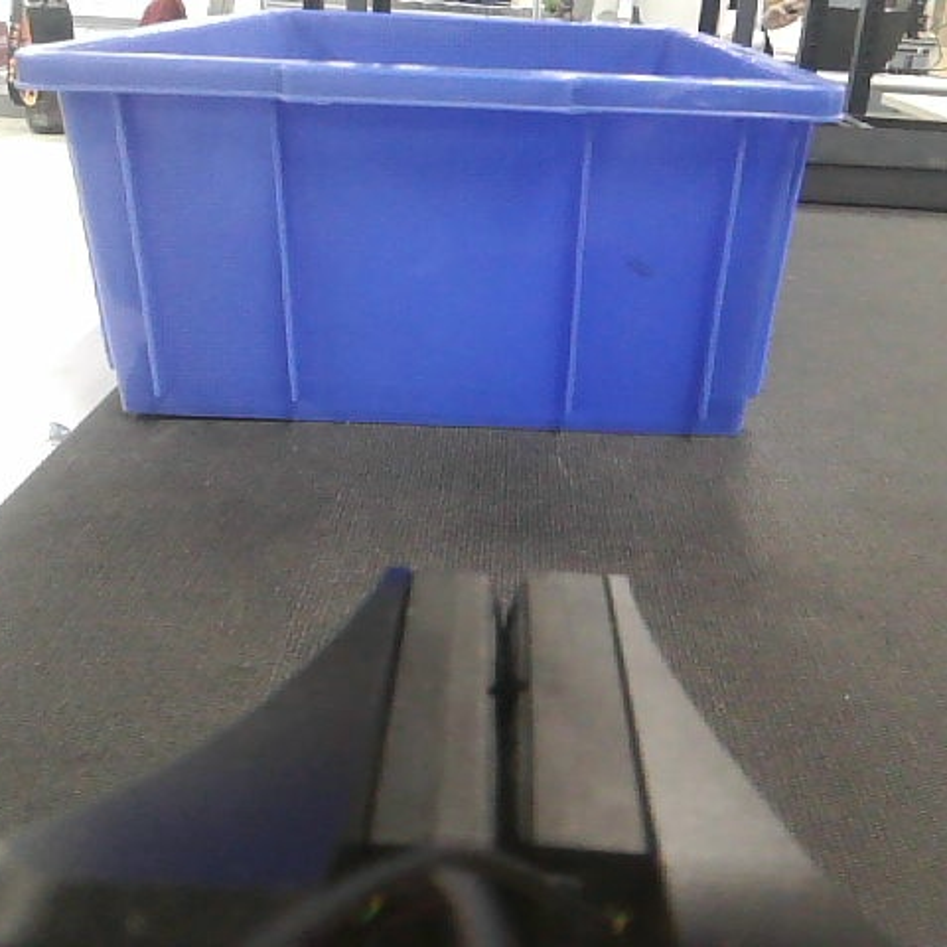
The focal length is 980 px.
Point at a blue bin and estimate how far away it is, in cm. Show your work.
Pixel: (431, 259)
Edges: (82, 207), (792, 232)
Span in pixels = √((792 − 82)² + (232 − 207)²) = 710 px
Actual span ≈ 32.3 cm
Distance from the camera = focal length × actual span ÷ span in pixels = 980 × 32.3 ÷ 710 = 44.6 cm
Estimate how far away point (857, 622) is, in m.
0.355
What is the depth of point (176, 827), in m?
0.065
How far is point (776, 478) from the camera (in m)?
0.455
